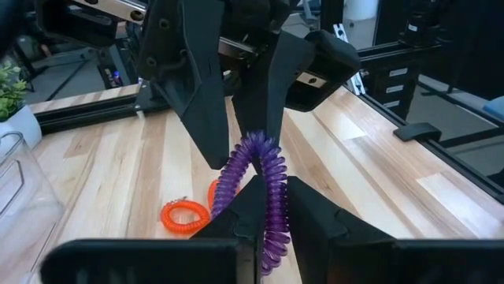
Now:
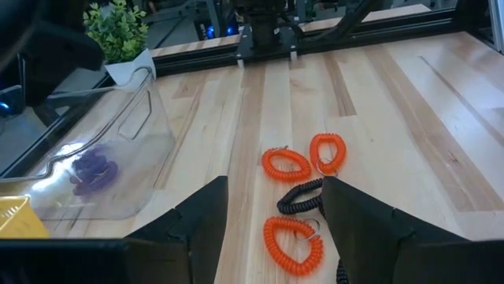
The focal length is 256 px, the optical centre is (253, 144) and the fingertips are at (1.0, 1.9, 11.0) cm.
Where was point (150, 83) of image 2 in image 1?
[22, 150]
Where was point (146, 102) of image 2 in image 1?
[16, 172]
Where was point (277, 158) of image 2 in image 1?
[177, 211]
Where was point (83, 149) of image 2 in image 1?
out of view
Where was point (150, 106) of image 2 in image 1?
[22, 176]
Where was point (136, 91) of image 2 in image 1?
[1, 162]
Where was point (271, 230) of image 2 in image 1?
out of view
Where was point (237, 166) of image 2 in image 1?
[136, 226]
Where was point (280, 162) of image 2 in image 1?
[181, 215]
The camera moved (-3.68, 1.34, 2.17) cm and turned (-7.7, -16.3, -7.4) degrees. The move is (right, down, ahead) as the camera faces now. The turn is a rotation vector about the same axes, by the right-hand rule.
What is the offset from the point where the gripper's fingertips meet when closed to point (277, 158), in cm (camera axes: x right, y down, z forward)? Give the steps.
Match in image 1: (177, 211)
Lens distortion: small
With the camera's turn undone = (177, 211) rotated by (7.7, 16.3, 7.4) degrees = (247, 168)
Parallax in x = 247 − 277 = -30 px
Pixels from centre = 247 − 253 = -6 px
Depth = (focal length × move right − pixels from centre × move ahead) ÷ parallax = (256 × (-3.68) − (-6) × 2.17) ÷ (-30) = (-942.08 − (-13.02)) ÷ (-30) = -929.06 ÷ (-30) = 31.0 cm
Right of the camera = (x − centre x) × depth ÷ focal length = (277 − 253) × 31.0 ÷ 256 = 2.9 cm
Down from the camera = (y − centre y) × depth ÷ focal length = (158 − 144) × 31.0 ÷ 256 = 1.7 cm
From the fingertips = (right, down, depth) − fingertips = (2.9, 1.7, 31.0) − (1.0, 1.9, 11.0) = (1.9, -0.2, 20.0) cm
Would the fingertips close on that exact spot? no
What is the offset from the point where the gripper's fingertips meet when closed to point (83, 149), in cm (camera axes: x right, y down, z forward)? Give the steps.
Match in image 1: out of view, so can't triangulate
Depth ≈ 22.3 cm
Right of the camera ≈ -15.0 cm
Down from the camera ≈ 0.5 cm
From the fingertips = (right, down, depth) − fingertips = (-15.0, 0.5, 22.3) − (1.0, 1.9, 11.0) = (-16.0, -1.4, 11.3) cm
Would the fingertips close on that exact spot? no
